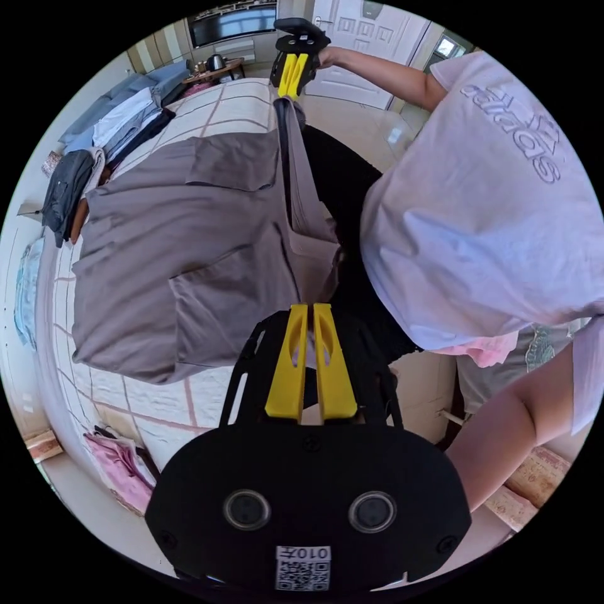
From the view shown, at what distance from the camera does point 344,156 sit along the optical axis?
1.217 ft

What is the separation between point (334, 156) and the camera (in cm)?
37.2
